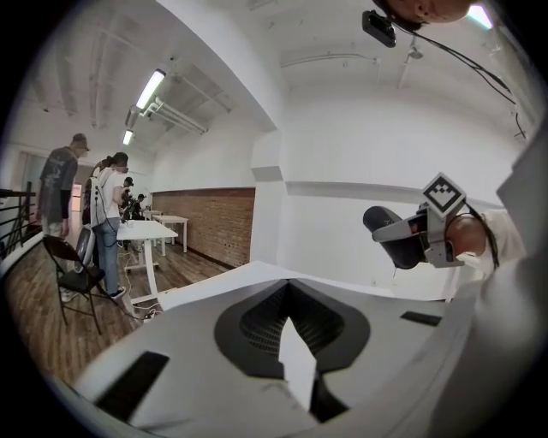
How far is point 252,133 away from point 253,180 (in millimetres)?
779

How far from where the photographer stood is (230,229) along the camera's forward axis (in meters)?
1.97

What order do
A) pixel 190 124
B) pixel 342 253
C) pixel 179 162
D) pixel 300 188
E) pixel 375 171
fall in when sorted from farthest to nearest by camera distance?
pixel 179 162 > pixel 190 124 > pixel 300 188 > pixel 342 253 > pixel 375 171

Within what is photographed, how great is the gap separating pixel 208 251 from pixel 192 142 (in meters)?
2.49

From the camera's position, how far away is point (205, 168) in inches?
85.25

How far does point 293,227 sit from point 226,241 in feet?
3.68

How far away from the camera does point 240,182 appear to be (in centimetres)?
183.0

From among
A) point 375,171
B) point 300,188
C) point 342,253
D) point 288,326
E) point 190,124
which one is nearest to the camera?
point 288,326

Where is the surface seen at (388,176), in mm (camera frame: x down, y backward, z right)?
(-430, -1083, 1157)

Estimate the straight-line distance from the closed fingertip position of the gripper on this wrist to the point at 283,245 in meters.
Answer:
1.54

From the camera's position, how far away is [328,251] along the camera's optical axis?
1.45 meters

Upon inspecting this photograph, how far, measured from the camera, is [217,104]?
5.671 feet

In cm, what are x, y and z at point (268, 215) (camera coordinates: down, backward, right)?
(-2.8, -154.5, -11.6)

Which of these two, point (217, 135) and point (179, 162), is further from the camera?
point (179, 162)

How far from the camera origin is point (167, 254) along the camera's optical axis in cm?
200.6

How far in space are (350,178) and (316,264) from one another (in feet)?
3.52

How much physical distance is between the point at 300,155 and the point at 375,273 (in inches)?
65.02

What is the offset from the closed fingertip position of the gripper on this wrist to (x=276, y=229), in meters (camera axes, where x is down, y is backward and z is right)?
(0.089, -1.387, -0.030)

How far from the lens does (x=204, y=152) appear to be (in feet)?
7.26

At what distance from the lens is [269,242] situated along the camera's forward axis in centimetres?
152.1

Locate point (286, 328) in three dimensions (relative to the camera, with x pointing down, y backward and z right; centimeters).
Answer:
(30.5, -29.1, 2.3)

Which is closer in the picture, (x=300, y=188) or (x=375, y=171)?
(x=375, y=171)

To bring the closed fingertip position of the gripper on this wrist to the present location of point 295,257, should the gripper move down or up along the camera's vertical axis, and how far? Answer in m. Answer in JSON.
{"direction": "down", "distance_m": 0.463}

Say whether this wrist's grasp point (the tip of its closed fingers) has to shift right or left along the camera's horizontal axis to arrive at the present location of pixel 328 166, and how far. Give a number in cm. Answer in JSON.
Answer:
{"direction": "right", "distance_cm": 55.2}

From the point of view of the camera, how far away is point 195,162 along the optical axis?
2.30 metres

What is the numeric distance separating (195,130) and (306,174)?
8.406 ft

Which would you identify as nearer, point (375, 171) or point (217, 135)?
point (375, 171)
